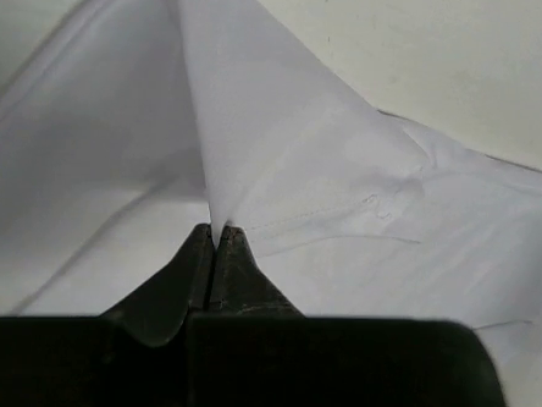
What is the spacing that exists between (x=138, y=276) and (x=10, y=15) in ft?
0.441

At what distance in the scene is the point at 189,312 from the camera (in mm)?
82

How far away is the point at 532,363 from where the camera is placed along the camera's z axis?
63.7 cm

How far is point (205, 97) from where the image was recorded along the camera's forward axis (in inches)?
7.92

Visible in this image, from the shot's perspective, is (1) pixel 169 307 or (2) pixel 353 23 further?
(2) pixel 353 23

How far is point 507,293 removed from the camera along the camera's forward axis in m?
0.470

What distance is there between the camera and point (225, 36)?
19.2cm

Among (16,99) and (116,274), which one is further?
(116,274)

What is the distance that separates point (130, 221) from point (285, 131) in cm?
8.5

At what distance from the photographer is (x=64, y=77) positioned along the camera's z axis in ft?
0.565

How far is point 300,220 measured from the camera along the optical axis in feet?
0.887

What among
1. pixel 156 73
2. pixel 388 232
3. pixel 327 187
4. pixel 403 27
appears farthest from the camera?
pixel 388 232

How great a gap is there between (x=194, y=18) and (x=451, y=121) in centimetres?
18.2

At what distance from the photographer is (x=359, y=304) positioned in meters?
0.354

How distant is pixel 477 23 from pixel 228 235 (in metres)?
0.209

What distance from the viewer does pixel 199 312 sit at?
3.22 inches

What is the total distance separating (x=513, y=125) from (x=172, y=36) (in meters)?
0.251

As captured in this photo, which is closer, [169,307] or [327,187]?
[169,307]

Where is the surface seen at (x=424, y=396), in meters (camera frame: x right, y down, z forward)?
(0.010, 0.013, 0.032)

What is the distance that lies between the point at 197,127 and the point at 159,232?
0.057 meters

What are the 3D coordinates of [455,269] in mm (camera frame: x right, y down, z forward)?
(148, 52, 397)

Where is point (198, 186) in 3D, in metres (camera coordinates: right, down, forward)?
(-0.035, -0.008, 0.225)

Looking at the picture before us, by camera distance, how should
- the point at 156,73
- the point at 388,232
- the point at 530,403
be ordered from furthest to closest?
1. the point at 530,403
2. the point at 388,232
3. the point at 156,73
